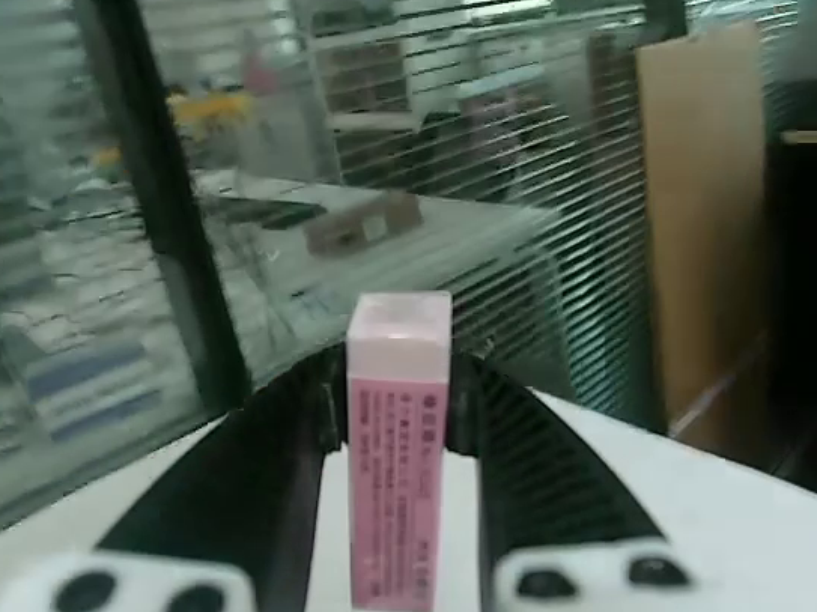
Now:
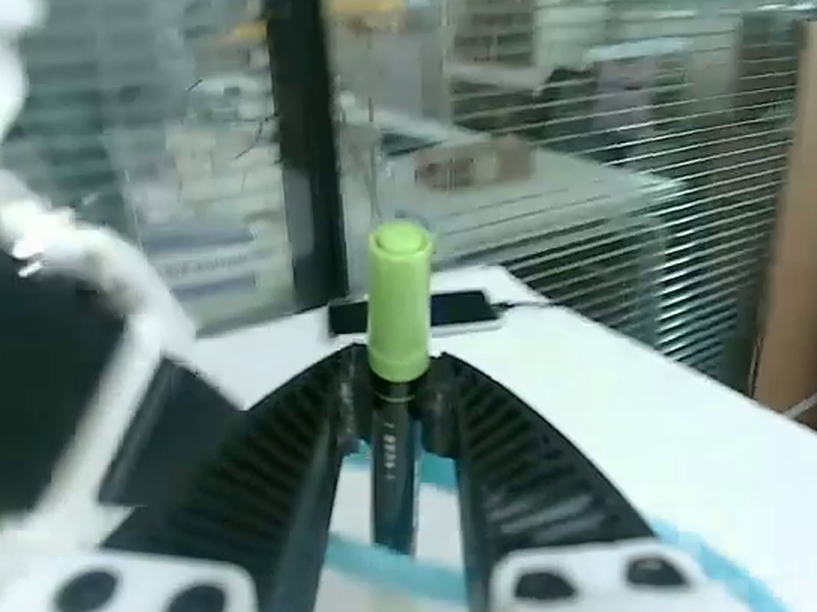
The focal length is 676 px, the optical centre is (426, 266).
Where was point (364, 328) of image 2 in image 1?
hidden
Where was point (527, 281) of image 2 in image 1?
hidden
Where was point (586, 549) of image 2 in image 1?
on the gripper
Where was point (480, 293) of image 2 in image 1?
hidden
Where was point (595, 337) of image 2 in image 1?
hidden
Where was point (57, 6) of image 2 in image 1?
out of view
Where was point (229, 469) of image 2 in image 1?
on the gripper
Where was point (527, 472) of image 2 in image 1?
on the gripper
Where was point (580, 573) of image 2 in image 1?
on the gripper
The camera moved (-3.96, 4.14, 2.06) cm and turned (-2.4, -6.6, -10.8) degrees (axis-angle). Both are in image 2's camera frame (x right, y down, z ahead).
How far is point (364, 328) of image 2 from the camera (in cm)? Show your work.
In image 1: hidden, so can't triangulate
Depth ≈ 65.5 cm
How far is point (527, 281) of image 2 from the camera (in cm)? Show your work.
In image 1: hidden, so can't triangulate
Depth ≈ 90.8 cm
